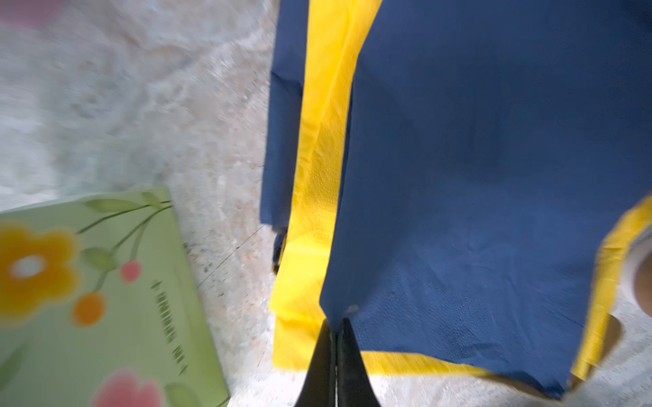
(1) The blue napkin at (476, 176) closer than 99 millimetres to the lens?
Solution: No
(2) Range to the point at (438, 76)? Write numbers in words.
Solution: One hundred forty-three millimetres
(3) Is the point at (381, 377) located more distant from the camera compared to the point at (304, 199)?
Solution: Yes
(4) Does the point at (529, 69) lie beyond 200 millimetres of the camera?
Solution: No
(5) how far away is the point at (200, 391) from the camera in this shot
Write numbers in words.
Solution: One hundred ninety-eight millimetres
(6) Along the viewing direction, how far away is the point at (426, 71)? Write numbers in words.
Solution: One hundred forty-two millimetres
(7) Estimate the camera's range to the point at (65, 279). Write numbers in words.
Solution: One hundred twenty-one millimetres
